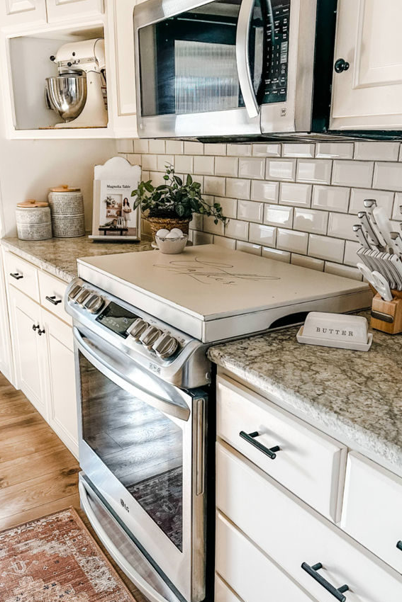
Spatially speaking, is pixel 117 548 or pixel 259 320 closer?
pixel 259 320

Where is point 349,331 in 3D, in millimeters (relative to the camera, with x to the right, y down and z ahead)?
(336, 70, 1245)

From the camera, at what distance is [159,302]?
140cm

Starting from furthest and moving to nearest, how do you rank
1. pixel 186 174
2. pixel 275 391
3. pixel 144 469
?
1. pixel 186 174
2. pixel 144 469
3. pixel 275 391

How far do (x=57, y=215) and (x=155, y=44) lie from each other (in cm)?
119

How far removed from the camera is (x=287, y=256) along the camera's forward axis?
73.5 inches

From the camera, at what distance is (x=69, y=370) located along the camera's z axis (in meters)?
2.14

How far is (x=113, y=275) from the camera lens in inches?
64.7

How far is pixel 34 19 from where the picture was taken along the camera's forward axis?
231 centimetres

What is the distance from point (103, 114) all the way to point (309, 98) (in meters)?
1.51

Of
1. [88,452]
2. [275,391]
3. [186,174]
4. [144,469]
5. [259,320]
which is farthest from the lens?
[186,174]

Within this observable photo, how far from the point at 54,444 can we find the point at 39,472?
9.0 inches

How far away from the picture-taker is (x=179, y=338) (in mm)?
1298

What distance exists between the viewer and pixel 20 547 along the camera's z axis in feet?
6.14

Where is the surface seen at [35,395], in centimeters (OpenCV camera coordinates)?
(-81, 46, 263)

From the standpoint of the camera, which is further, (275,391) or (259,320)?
(259,320)

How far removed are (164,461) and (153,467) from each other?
3.6 inches

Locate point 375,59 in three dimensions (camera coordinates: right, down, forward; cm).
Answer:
(35, -48, 111)

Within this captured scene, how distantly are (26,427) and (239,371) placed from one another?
73.4 inches

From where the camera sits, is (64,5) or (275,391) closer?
(275,391)

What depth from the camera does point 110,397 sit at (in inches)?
68.7

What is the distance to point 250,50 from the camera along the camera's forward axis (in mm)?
1268

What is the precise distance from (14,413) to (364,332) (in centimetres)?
213
